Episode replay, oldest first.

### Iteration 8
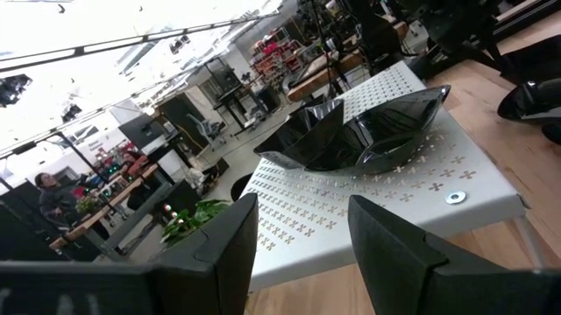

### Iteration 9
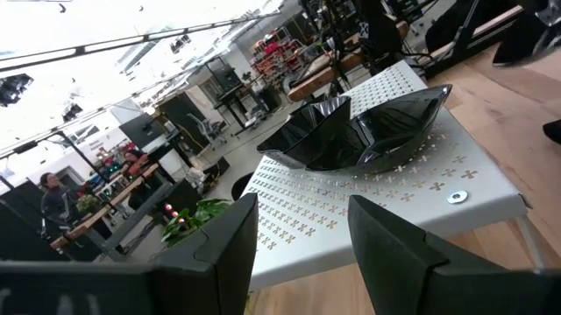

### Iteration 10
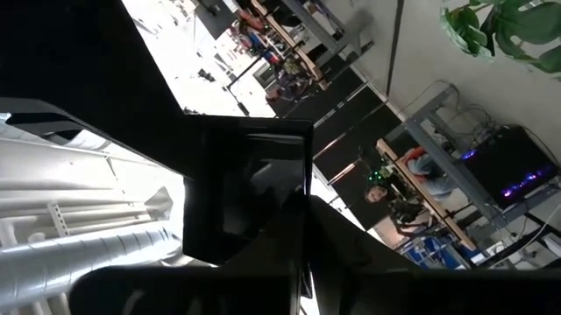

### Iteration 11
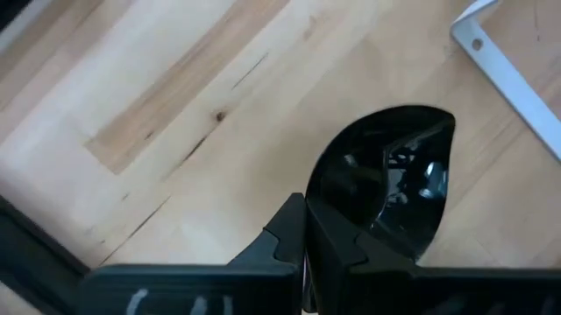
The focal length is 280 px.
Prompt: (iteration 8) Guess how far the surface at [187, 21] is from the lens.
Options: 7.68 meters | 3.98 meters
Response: 3.98 meters

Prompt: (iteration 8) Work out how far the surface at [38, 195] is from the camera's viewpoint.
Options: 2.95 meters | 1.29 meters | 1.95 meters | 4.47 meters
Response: 2.95 meters

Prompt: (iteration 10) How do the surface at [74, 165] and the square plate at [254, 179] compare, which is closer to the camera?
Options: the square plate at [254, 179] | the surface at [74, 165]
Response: the square plate at [254, 179]

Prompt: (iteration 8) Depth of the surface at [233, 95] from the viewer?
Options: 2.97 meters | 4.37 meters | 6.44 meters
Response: 4.37 meters

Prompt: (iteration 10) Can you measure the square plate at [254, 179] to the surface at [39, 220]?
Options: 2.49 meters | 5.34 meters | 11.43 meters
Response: 2.49 meters

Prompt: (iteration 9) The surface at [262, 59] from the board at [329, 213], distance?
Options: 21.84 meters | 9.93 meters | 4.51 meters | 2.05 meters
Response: 4.51 meters

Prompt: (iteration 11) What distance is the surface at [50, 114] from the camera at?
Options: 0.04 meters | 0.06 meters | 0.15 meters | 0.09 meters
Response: 0.15 meters

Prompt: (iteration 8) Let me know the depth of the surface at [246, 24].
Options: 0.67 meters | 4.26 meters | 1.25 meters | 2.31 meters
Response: 4.26 meters

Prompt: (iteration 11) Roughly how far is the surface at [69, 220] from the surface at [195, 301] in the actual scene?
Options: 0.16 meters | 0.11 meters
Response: 0.16 meters

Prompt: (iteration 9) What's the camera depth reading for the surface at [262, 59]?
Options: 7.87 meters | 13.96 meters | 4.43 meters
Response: 4.43 meters

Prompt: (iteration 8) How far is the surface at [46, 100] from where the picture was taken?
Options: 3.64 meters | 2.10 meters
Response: 3.64 meters

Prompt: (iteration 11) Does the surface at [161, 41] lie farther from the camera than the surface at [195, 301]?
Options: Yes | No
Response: Yes

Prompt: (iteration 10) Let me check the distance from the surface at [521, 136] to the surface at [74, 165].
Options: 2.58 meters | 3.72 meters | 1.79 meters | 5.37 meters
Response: 3.72 meters

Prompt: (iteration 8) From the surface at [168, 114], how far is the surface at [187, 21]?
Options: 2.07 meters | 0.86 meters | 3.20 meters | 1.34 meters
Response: 1.34 meters

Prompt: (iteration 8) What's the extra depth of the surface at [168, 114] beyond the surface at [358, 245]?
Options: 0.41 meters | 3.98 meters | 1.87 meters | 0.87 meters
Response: 3.98 meters

